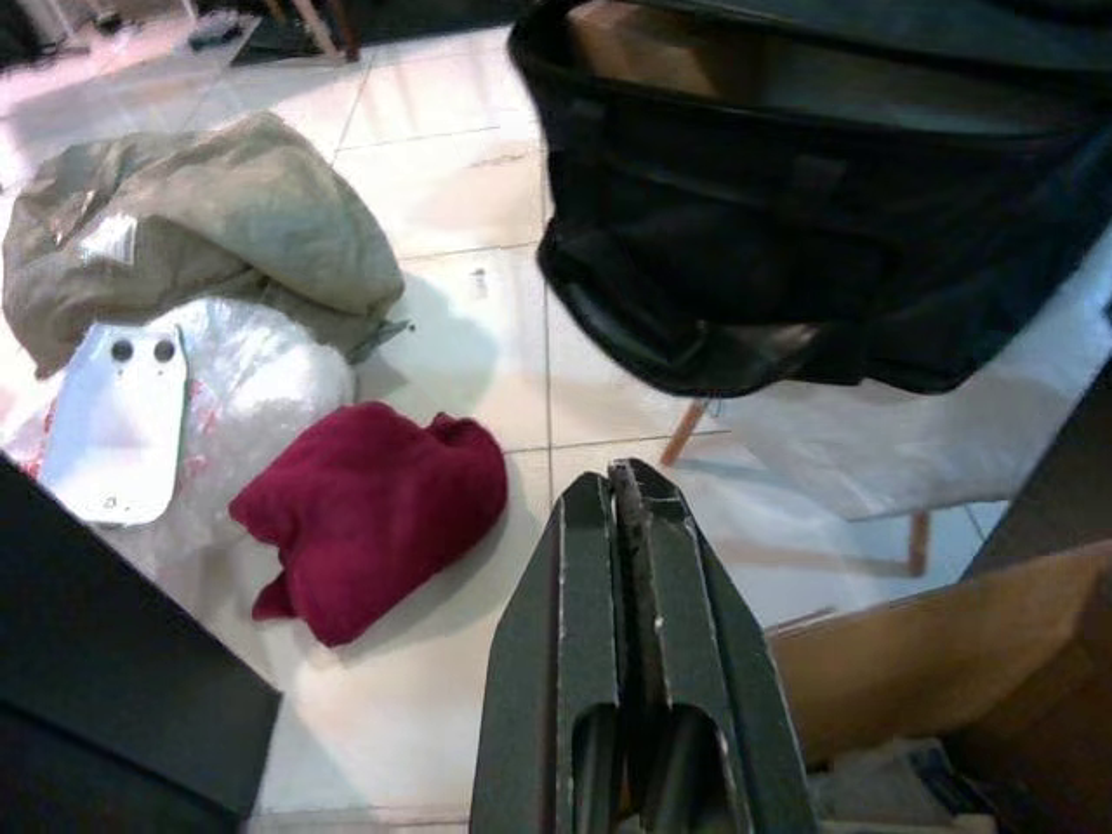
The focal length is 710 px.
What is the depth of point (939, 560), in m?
0.858
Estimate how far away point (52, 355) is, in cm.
99.7
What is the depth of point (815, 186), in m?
0.472
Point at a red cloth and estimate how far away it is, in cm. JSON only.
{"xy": [376, 499], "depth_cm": 85.3}
